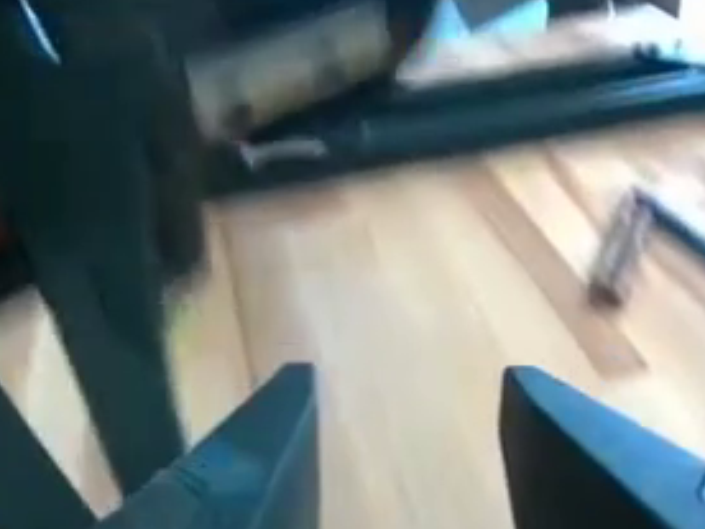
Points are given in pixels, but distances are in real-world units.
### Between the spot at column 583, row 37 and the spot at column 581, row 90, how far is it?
roughly 114mm

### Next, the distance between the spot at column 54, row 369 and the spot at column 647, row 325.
~271mm

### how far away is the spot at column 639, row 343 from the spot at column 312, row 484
I'd say 307mm.

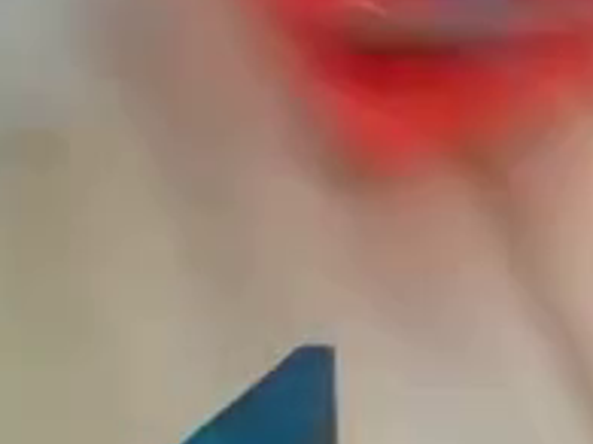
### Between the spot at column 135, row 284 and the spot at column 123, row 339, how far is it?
roughly 14mm

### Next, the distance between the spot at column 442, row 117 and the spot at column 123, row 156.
~83mm

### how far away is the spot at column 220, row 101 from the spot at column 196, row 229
I'd say 37mm.

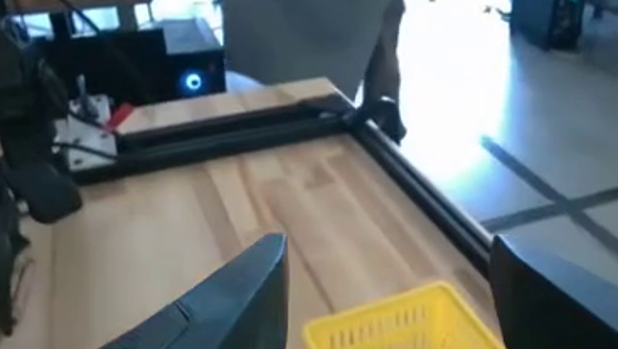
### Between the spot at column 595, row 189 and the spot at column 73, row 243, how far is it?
roughly 1967mm

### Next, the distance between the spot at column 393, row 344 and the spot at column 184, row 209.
~284mm

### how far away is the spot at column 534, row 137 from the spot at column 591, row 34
I'd say 1583mm.

